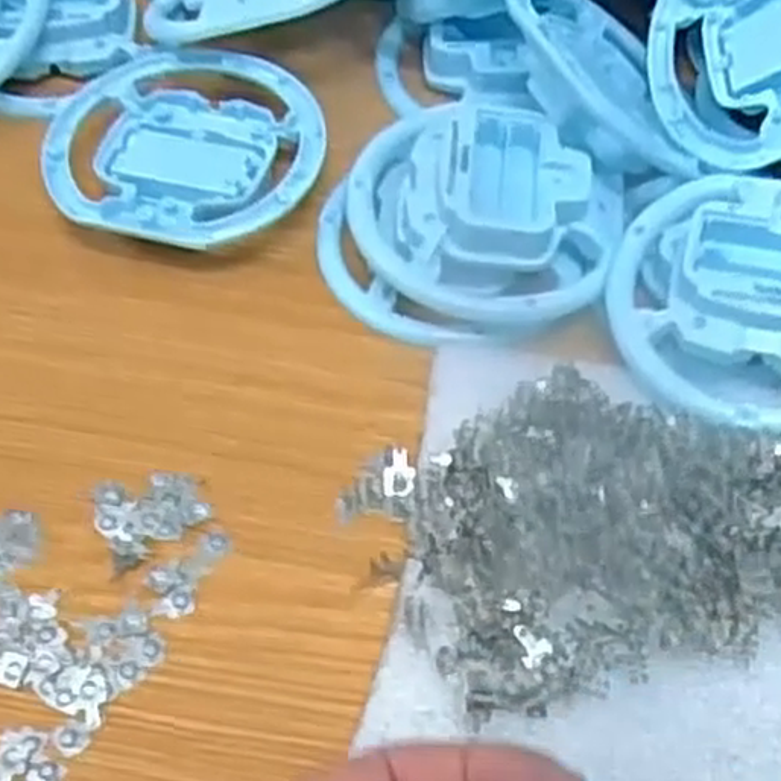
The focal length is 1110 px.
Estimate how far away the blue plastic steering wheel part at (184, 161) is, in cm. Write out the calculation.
Endpoints: (40, 149), (327, 149)
Physical size ~ 11.3 cm
Apparent size = 327 - 40 = 287 px
Distance from the camera = focal length * physical size / apparent size = 1110 * 11.3 / 287 = 43.7 cm
